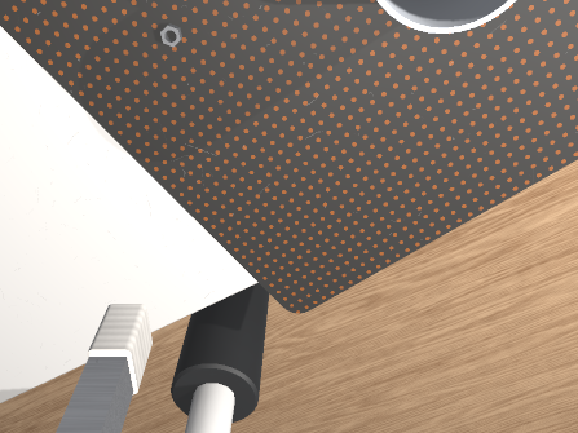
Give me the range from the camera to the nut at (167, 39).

roughly 37 centimetres

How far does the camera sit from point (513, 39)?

roughly 37 centimetres

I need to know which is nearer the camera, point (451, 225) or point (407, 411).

point (451, 225)

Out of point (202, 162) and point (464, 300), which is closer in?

point (202, 162)

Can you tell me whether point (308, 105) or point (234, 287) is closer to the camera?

point (308, 105)

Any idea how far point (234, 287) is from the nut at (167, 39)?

roughly 23 centimetres

